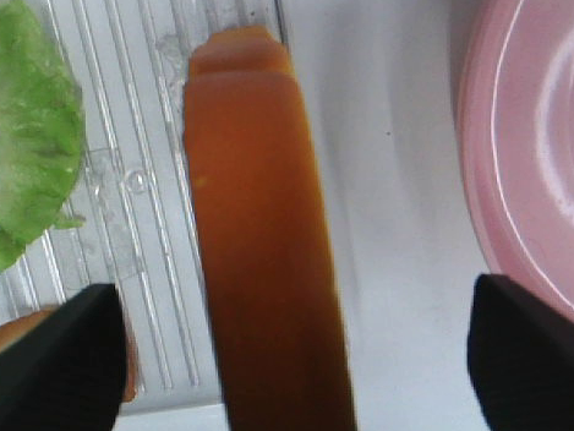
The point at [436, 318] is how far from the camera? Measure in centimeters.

23.3 cm.

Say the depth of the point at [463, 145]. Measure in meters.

0.191 m.

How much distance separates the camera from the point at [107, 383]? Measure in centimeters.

11.2 cm.

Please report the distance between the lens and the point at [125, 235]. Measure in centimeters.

22.8 cm.

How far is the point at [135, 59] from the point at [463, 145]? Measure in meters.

0.115 m.

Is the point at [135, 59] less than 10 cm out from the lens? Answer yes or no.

No.

